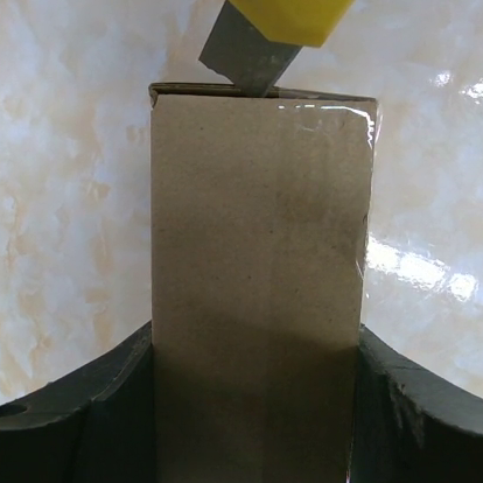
fingers to the yellow utility knife how far
(in centimeters) Format: JSON -> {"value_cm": 9.4}
How far is the fingertip position from the plain brown cardboard express box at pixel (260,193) (centimeters)? Format: JSON -> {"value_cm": 5.9}
